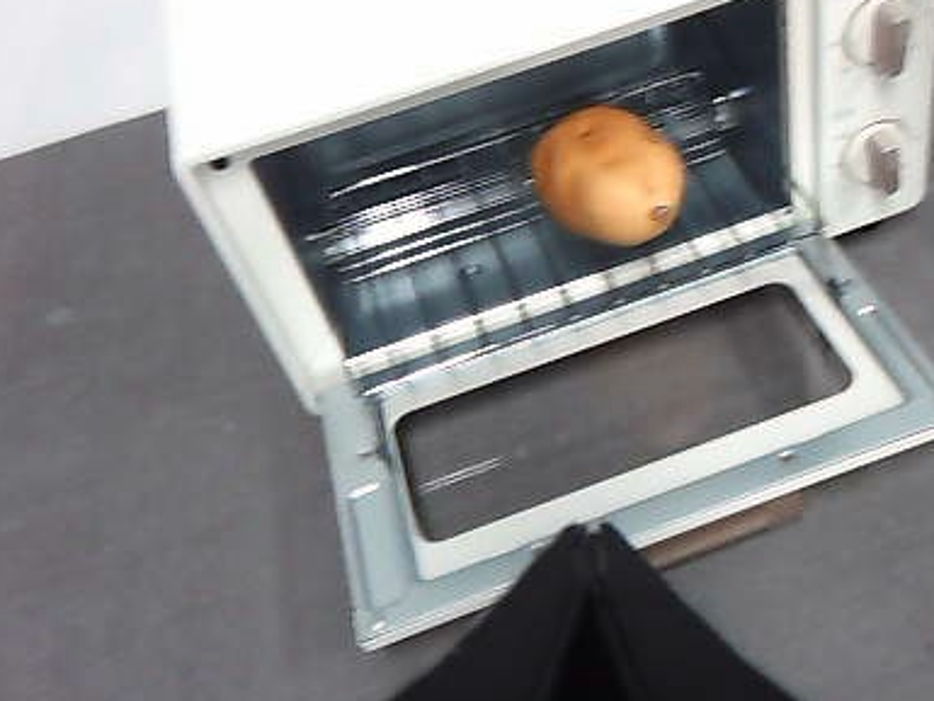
jaw tip to the potato located at (610, 175) distance - 427 millimeters.
